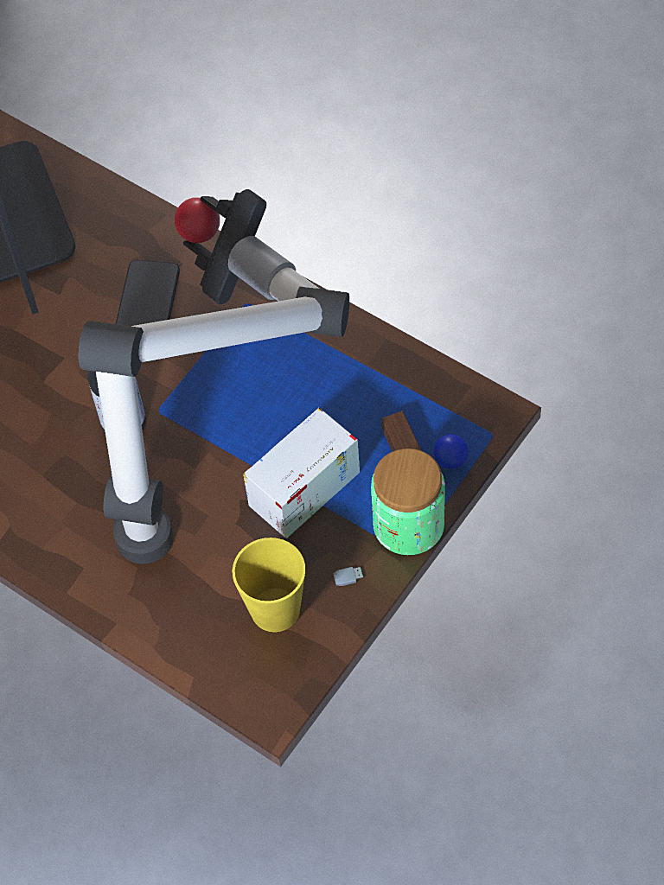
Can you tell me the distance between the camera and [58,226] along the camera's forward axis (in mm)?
2512

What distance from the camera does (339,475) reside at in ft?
7.430

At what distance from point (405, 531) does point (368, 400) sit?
23.8 centimetres

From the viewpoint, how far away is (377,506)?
2.174 m

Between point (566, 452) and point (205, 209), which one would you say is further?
point (566, 452)

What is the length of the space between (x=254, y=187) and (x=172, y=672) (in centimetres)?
137.9

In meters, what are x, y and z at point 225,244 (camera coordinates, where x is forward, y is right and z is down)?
(2.261, -0.130, -0.242)

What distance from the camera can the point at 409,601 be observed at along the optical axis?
292.0cm

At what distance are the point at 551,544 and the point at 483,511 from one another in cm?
12.2

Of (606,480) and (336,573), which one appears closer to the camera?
(336,573)

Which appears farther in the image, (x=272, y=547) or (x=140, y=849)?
(x=140, y=849)

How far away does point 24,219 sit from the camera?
99.26 inches

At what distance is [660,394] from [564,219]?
0.393 m

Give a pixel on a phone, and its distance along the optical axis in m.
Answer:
(148, 292), 2.452 m

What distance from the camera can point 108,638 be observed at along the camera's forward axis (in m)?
2.209

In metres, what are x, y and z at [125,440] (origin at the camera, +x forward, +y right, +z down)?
(2.075, -0.231, -0.002)

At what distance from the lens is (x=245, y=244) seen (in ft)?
7.328

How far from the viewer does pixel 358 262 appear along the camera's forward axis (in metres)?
3.257
